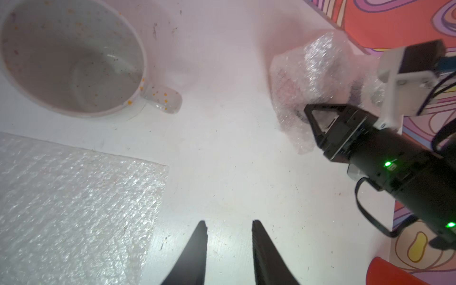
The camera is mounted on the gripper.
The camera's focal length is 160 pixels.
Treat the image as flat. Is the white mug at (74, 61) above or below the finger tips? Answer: Above.
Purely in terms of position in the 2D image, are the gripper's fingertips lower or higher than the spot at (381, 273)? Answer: Higher.
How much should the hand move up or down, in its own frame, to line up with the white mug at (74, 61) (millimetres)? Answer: 81 up
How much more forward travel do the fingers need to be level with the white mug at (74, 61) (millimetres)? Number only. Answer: 141
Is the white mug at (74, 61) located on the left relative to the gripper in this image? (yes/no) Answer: Yes.
